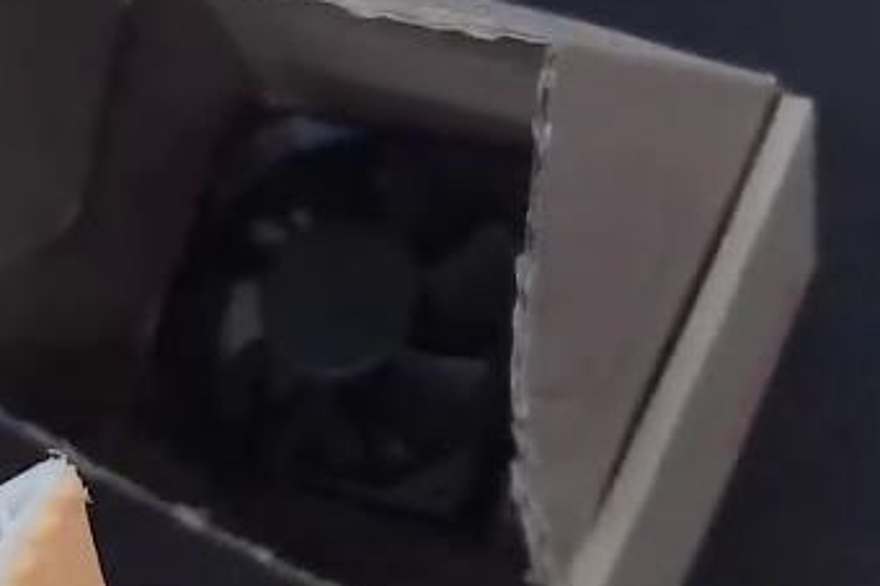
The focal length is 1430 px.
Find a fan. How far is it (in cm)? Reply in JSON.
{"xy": [354, 318], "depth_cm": 35.4}
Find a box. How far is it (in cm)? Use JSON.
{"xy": [677, 458], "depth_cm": 27.4}
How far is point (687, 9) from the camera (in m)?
0.40
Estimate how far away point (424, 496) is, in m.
0.35
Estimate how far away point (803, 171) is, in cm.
29.6
